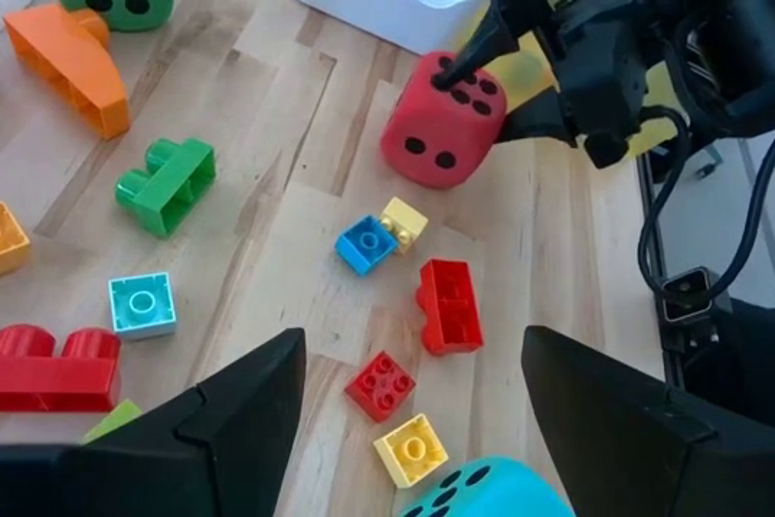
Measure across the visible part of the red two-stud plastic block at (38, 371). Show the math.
Physical span ≈ 4.2 cm
Edges: (38, 327), (38, 411)
Apparent span = 411 - 327 = 84 px
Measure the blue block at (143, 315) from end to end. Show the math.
Physical span ≈ 3.5 cm
Edges: (138, 277), (146, 337)
Apparent span = sqrt((146 - 138)^2 + (337 - 277)^2) = 61 px
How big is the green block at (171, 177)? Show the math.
Physical span ≈ 6.6 cm
Edges: (136, 216), (203, 143)
Apparent span = sqrt((203 - 136)^2 + (216 - 143)^2) = 99 px
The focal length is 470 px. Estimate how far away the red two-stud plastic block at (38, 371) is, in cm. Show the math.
Depth = focal length * physical span / apparent span = 470 * 4.2 / 84 = 23.5 cm
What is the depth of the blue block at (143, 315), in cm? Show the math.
Depth = focal length * physical span / apparent span = 470 * 3.5 / 61 = 27.0 cm
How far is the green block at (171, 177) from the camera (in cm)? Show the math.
Depth = focal length * physical span / apparent span = 470 * 6.6 / 99 = 31.3 cm
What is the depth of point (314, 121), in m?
0.40
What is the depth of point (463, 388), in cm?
33.7
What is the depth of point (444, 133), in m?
0.36
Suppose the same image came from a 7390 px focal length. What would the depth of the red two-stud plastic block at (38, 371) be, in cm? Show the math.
Depth = focal length * physical span / apparent span = 7390 * 4.2 / 84 = 369.5 cm
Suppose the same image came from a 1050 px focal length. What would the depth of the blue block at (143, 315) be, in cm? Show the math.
Depth = focal length * physical span / apparent span = 1050 * 3.5 / 61 = 60.2 cm
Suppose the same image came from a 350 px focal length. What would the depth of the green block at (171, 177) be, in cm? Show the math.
Depth = focal length * physical span / apparent span = 350 * 6.6 / 99 = 23.3 cm
